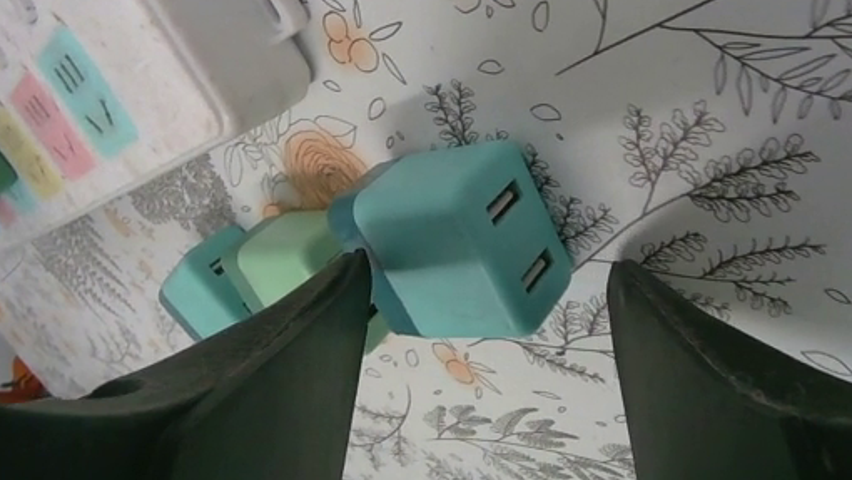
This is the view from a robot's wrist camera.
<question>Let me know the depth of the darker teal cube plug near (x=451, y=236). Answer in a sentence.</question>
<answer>The darker teal cube plug near (x=451, y=236) is at a depth of 13 cm.</answer>
